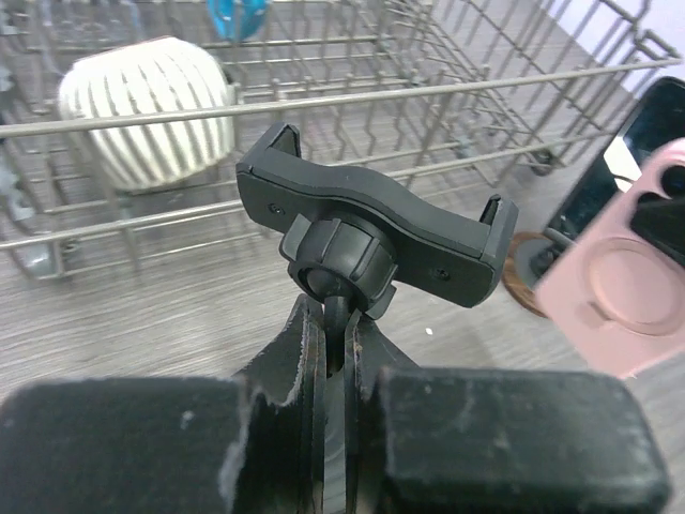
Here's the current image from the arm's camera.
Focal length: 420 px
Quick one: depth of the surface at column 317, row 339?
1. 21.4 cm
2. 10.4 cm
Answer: 2.
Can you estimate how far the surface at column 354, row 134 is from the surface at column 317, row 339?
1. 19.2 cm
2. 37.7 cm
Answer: 2.
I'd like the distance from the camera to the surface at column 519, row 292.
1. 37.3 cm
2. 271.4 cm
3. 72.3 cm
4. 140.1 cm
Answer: 1.
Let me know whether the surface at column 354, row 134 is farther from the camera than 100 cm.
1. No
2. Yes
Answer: 1.
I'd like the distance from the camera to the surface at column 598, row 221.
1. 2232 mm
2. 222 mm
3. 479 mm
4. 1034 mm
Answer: 2.
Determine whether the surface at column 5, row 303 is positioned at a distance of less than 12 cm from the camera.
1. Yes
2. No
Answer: 2.
